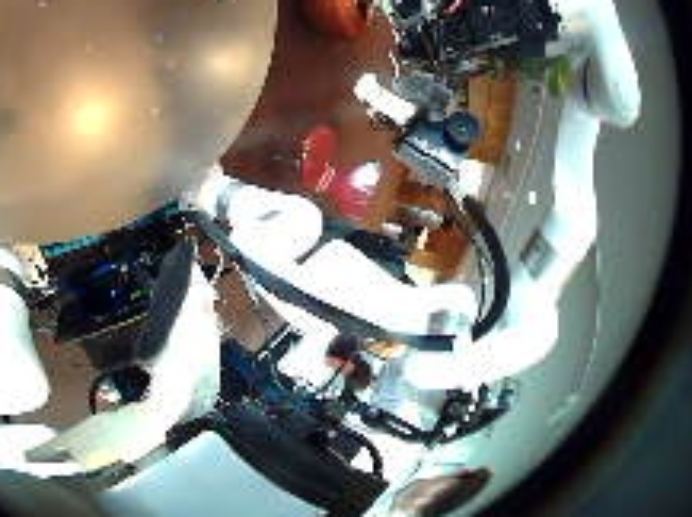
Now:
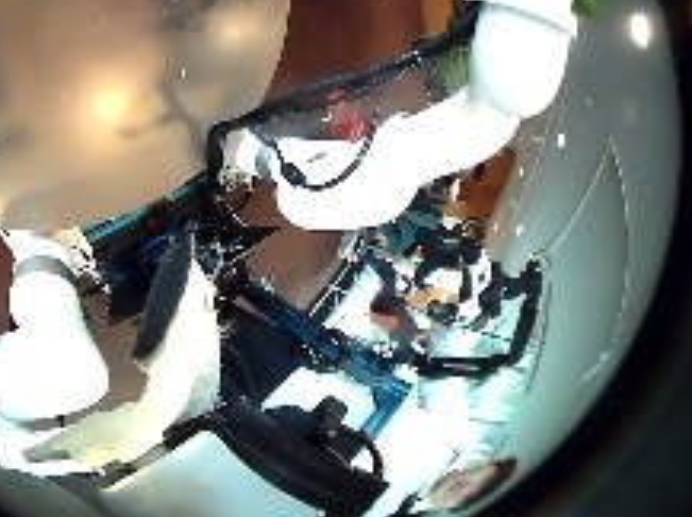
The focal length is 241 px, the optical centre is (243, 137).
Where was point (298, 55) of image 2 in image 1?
[281, 98]
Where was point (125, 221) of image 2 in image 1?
[81, 244]
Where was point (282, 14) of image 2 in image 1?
[265, 66]
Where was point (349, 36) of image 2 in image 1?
[333, 85]
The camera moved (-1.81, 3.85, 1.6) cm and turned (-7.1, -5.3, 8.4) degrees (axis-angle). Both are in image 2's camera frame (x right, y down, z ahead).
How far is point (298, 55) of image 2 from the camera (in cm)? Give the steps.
Same point in image 1: (281, 98)
Lens distortion: small
Corrected for the turn = (281, 98) rotated by (7.1, 5.3, -8.4) degrees = (297, 58)
Disparity in y = 58 - 55 = 3 px, too small to triangulate
Depth by eye ~ 174.5 cm
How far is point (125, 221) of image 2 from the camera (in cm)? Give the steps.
Same point in image 1: (81, 244)
Lens distortion: too large to triangulate
Depth by eye ~ 44.6 cm
